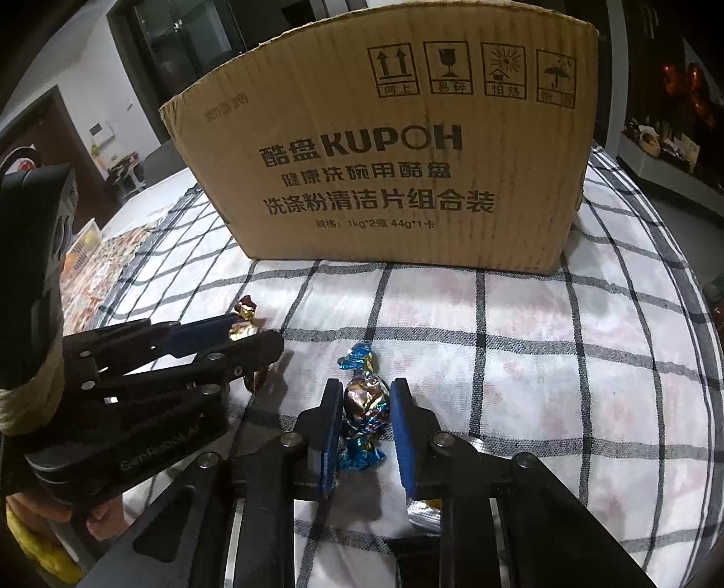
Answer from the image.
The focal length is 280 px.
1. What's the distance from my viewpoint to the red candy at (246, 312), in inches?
6.6in.
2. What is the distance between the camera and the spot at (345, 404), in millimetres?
117mm.
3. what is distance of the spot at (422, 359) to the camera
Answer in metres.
0.139m.
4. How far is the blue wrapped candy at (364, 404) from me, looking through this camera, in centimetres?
11.3cm.
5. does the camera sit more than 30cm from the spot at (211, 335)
No.
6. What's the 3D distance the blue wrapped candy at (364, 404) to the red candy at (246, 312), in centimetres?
10.2cm.
